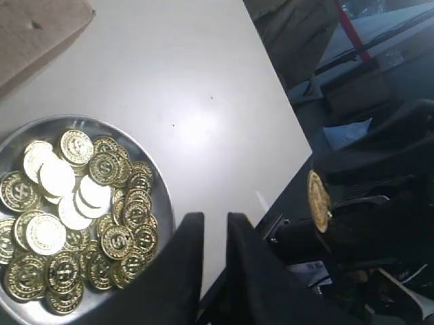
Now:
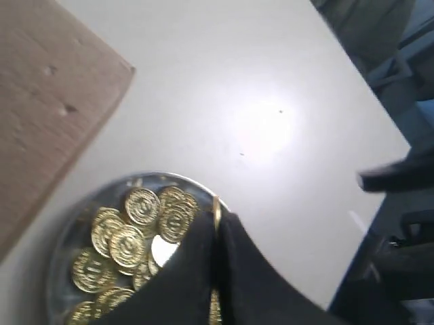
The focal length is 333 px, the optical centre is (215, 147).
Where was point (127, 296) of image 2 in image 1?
[49, 221]
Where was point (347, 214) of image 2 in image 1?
[254, 195]
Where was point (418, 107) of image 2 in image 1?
[324, 132]
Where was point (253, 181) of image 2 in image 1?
[180, 150]
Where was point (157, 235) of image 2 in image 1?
[87, 175]
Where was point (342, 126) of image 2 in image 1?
[261, 123]
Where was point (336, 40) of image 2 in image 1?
[266, 50]
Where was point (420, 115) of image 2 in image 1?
[324, 138]
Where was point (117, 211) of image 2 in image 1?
[51, 146]
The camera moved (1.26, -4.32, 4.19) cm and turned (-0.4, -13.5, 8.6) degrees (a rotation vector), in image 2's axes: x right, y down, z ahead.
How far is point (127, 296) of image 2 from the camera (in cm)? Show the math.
In image 1: (49, 221)
Lens distortion: small
Corrected for the turn = (49, 221) rotated by (0.4, 13.5, -8.6) degrees = (149, 229)
Shift in y = 229 − 296 = -67 px
Pixels from centre = 229 − 147 = 82 px
Depth = (focal length × move down − pixels from centre × move ahead) / shift = (333 × (-4.32) − 82 × 4.19) / (-67) = (-1438.56 − 343.58) / (-67) = -1782.14 / (-67) = 26.6 cm
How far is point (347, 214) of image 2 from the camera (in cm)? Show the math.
In image 1: (254, 195)
Lens distortion: small
Corrected for the turn = (254, 195) rotated by (0.4, 13.5, -8.6) degrees = (344, 183)
Shift in y = 183 − 214 = -31 px
Pixels from centre = 183 − 147 = 36 px
Depth = (focal length × move down − pixels from centre × move ahead) / shift = (333 × (-4.32) − 36 × 4.19) / (-31) = (-1438.56 − 150.84) / (-31) = -1589.4 / (-31) = 51.3 cm
